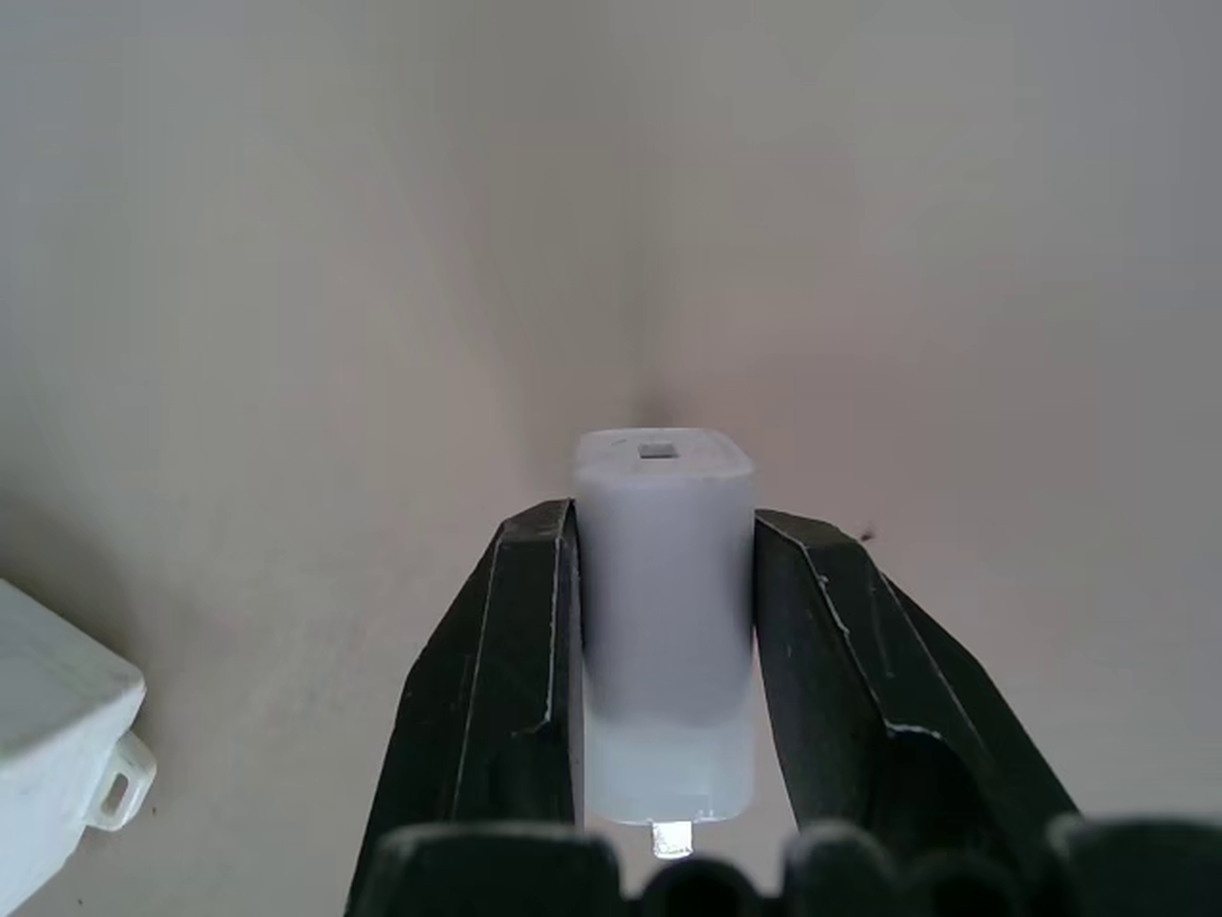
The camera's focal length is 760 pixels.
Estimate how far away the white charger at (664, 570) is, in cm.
9.8
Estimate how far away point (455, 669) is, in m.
0.065
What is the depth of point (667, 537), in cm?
8.9
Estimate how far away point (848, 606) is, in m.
0.070
